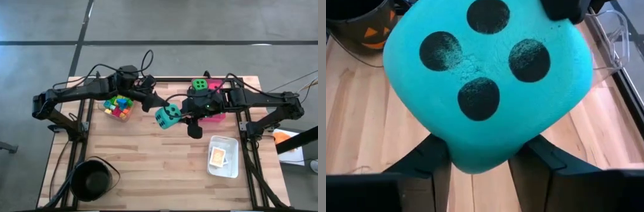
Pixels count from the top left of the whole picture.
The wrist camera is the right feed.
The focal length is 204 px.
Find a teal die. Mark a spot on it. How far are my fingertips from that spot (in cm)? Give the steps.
Where the fingertips would meet: pixel (483, 132), depth ≈ 10.9 cm
Teal die: pixel (546, 27), depth ≈ 8.0 cm
Forward = object depth - fingertip depth = 8.0 - 10.9 = -2.9 cm
Right of the fingertips ≈ 2.2 cm
Down from the fingertips ≈ -4.6 cm
Distance = √(forward² + right² + down²) = √((-2.9)² + 2.2² + (-4.6)²) = 5.9 cm
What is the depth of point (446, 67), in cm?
8.3
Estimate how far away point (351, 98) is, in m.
0.470
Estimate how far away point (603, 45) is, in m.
0.515
